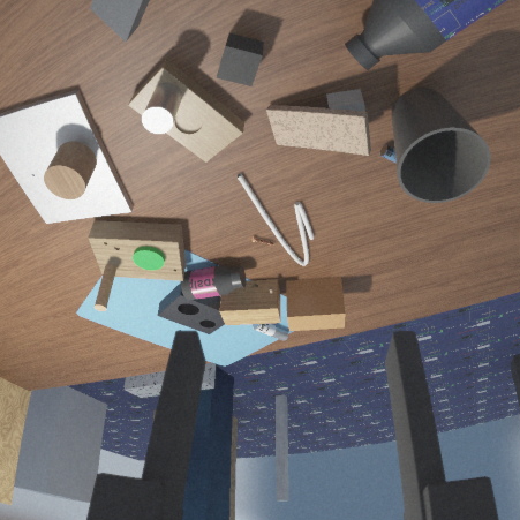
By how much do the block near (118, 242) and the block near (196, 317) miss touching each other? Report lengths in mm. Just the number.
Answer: 44
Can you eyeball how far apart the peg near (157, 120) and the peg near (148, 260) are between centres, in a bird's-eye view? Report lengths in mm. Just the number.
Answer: 238
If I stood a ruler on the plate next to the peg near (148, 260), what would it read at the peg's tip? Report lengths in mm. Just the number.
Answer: 8
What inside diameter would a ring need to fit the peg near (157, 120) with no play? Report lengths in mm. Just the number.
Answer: 28
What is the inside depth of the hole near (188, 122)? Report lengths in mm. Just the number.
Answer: 3
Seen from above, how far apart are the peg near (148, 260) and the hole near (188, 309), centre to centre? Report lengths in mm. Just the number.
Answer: 147
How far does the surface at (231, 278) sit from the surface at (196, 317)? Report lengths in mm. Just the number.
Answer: 138
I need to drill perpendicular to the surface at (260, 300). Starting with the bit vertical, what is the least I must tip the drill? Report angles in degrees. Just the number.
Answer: 90
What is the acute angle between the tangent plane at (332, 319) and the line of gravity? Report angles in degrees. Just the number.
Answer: 89
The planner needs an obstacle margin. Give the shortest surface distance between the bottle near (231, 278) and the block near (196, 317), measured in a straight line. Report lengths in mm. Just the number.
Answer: 10
